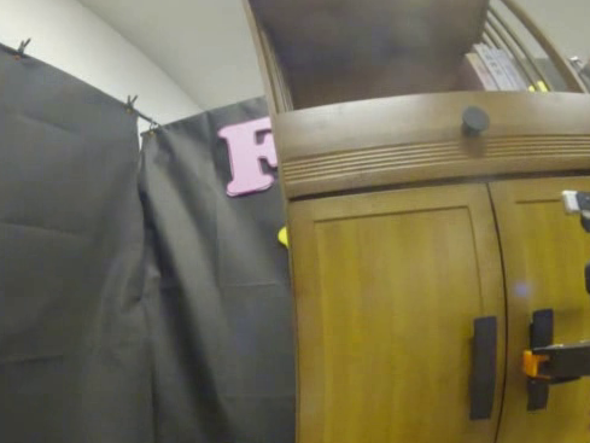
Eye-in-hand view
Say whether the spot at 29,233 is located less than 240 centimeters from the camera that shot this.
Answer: Yes.
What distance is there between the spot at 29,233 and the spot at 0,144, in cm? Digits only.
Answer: 35.4
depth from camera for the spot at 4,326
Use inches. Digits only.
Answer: 30.5
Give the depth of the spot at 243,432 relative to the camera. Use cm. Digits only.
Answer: 127.8
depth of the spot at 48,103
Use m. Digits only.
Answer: 1.209
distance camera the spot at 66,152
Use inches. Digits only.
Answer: 48.8
